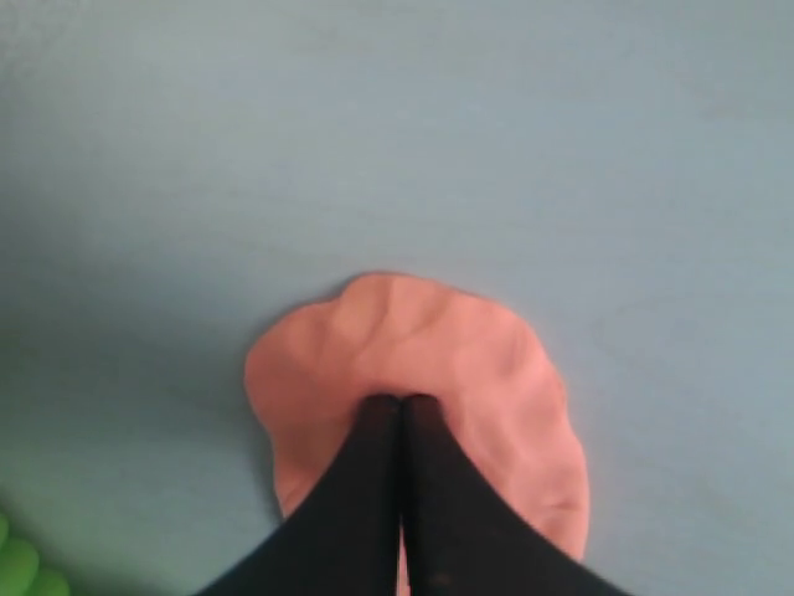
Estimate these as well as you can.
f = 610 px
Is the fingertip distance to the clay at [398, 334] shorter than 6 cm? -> Yep
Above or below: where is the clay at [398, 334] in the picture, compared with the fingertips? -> Above
